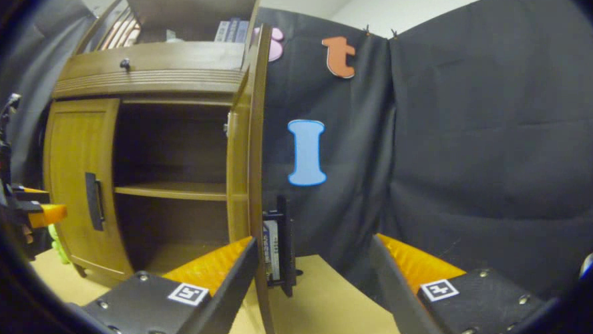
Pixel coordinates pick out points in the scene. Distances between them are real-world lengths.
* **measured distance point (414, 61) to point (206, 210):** 123.0 cm.
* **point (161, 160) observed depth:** 62.3 cm.
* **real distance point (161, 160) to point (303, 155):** 57.7 cm.
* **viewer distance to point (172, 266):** 47.1 cm.
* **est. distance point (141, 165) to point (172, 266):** 38.6 cm.
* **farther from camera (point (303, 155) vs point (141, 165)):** Point (303, 155).
